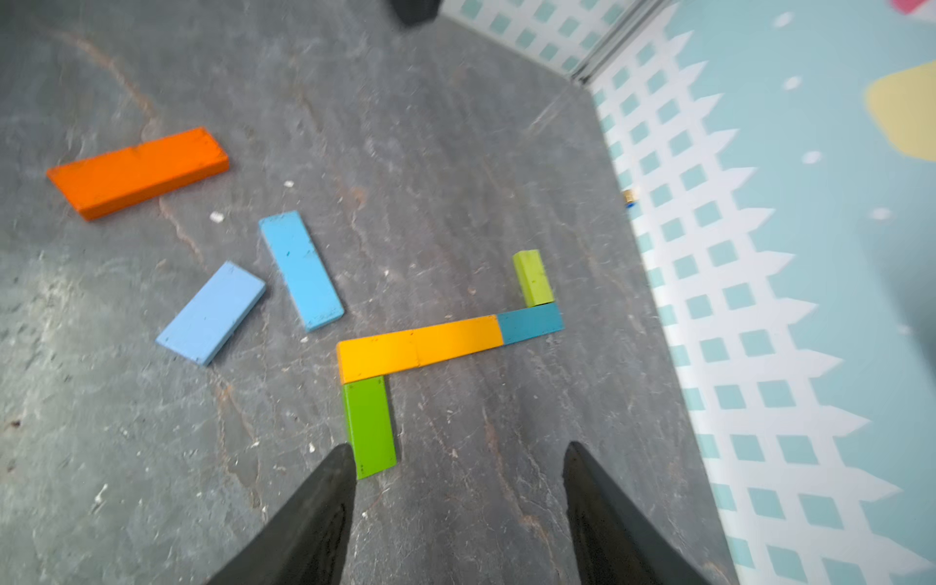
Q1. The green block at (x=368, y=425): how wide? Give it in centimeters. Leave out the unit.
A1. 3.1

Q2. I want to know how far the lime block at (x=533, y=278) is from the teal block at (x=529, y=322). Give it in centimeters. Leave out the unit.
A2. 5.1

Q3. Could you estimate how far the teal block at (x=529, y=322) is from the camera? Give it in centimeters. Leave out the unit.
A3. 34.8

